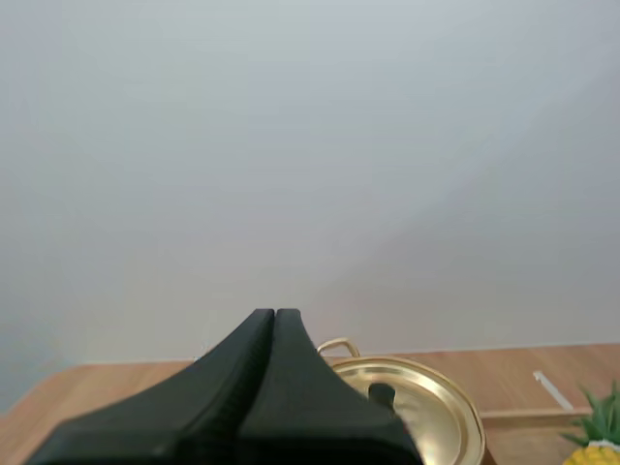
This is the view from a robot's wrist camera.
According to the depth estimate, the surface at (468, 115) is 18.2 inches from the camera.
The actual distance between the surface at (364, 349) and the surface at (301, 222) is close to 8.1 inches.
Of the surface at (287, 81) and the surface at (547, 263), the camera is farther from the surface at (547, 263).
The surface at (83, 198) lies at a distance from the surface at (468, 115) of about 19.3 inches.
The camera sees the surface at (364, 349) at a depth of 21.1 inches.
